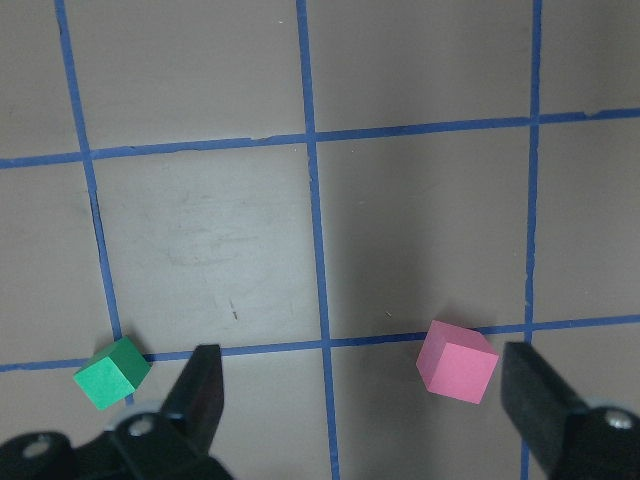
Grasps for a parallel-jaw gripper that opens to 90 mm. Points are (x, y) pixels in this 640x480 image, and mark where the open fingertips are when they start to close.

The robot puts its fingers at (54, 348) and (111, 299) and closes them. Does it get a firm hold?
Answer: No

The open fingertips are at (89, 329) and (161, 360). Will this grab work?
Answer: No

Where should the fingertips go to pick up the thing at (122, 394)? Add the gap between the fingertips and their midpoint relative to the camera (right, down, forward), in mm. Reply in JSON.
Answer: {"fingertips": [[79, 354], [152, 382]], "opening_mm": 85, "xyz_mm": [-237, 147, 524]}

